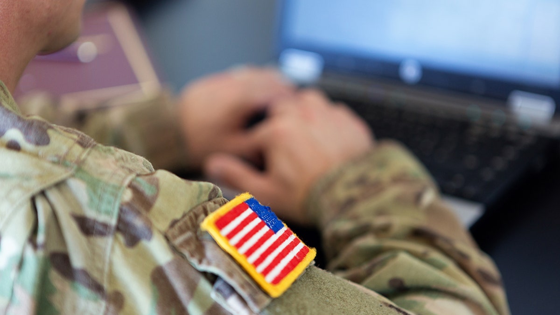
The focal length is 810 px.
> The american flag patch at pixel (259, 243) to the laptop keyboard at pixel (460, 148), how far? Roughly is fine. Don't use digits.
Fourteen inches.
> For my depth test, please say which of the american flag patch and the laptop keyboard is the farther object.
The laptop keyboard.
